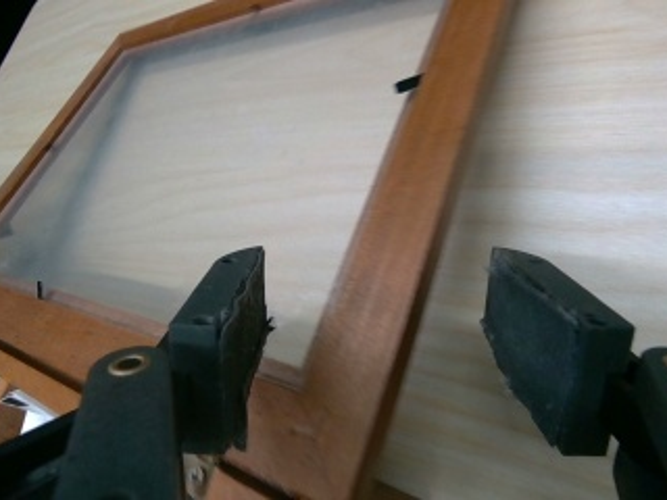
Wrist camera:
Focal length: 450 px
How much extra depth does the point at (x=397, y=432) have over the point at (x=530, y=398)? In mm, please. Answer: 49
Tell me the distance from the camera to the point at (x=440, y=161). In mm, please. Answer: 109
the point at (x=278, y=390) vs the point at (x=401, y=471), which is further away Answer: point at (x=401, y=471)
